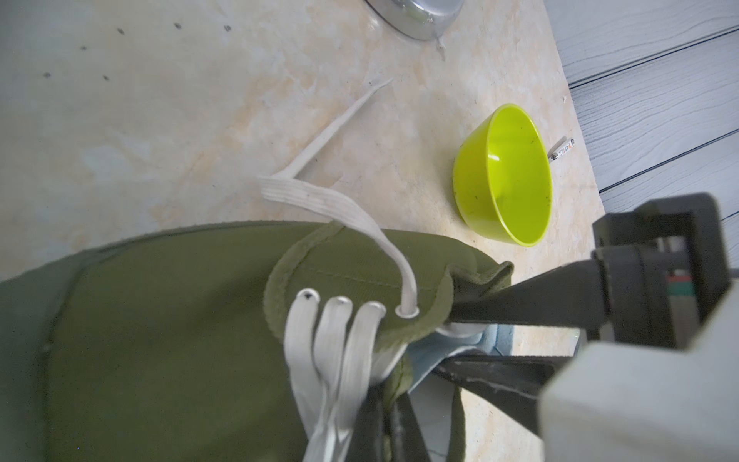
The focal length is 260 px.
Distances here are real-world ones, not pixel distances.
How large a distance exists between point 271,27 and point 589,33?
1.838ft

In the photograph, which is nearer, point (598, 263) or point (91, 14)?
point (598, 263)

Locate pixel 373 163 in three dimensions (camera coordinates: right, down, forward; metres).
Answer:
(-0.001, -0.052, 0.188)

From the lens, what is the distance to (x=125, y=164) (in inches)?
4.34

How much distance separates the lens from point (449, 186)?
0.780ft

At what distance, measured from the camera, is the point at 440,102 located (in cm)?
23.8

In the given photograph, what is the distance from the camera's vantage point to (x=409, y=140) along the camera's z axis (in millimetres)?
212

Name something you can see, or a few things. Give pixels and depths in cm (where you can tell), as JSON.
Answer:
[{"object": "light blue insole", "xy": [485, 340]}, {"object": "lime bowl", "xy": [504, 176], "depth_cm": 25.8}, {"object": "olive green shoe", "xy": [168, 340]}]

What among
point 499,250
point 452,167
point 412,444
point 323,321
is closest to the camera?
point 412,444

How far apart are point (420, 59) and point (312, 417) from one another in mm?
254

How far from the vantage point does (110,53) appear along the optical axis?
110 millimetres

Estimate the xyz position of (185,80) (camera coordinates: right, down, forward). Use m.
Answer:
(-0.092, -0.073, 0.125)

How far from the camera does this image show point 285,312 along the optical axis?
0.092 meters

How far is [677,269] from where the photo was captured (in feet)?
0.235

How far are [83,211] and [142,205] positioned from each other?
18 millimetres

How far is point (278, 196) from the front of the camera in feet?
0.466

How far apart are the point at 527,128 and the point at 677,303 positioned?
0.205 m

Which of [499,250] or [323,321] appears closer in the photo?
[323,321]
